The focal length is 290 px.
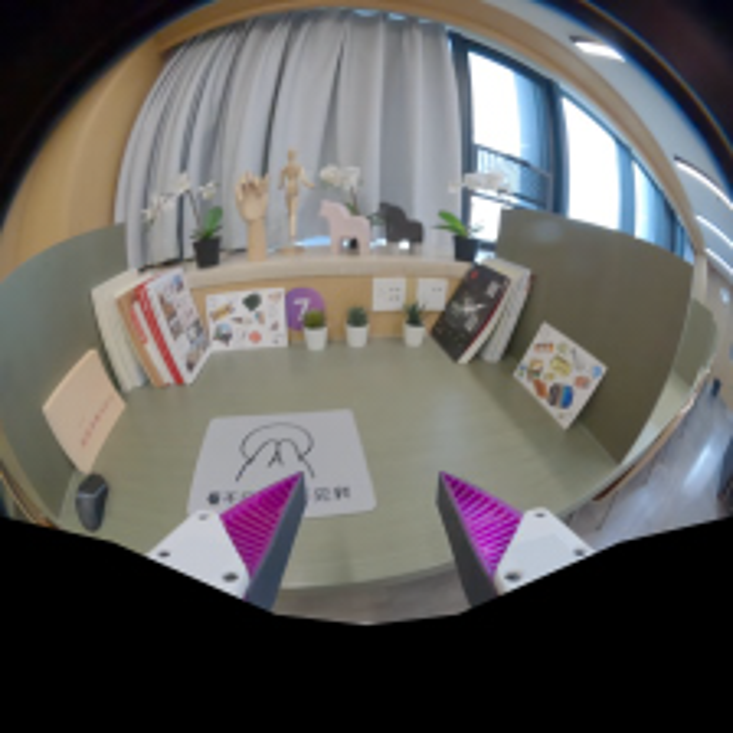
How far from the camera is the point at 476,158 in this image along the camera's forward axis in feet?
3.17

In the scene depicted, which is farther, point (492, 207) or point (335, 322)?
point (492, 207)

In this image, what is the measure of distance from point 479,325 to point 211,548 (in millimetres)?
655

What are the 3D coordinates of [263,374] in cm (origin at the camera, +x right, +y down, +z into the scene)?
(-22.4, 2.0, 59.2)

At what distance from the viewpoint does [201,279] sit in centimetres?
59.8

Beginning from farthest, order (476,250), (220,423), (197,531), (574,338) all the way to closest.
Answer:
1. (476,250)
2. (574,338)
3. (220,423)
4. (197,531)

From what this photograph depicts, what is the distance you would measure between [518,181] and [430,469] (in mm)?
1488

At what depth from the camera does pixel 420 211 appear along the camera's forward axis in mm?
940

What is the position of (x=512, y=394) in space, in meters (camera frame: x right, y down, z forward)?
(0.309, 0.061, 0.555)

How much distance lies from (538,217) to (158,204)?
3.065 ft

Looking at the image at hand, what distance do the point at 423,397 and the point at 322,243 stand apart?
0.69 meters

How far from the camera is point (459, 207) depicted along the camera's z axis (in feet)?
3.11

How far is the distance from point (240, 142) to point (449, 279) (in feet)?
2.72

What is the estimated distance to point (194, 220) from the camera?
0.75 meters

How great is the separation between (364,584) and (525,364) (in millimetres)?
553

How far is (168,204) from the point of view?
0.50 m

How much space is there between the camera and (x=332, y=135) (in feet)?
2.60

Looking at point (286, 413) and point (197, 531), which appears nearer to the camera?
point (197, 531)

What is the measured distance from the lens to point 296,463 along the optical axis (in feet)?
1.28

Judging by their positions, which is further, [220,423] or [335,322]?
[335,322]

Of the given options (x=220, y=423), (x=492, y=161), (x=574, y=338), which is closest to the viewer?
(x=220, y=423)

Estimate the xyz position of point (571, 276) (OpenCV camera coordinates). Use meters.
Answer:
(0.425, -0.186, 0.462)

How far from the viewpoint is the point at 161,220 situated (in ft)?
2.17
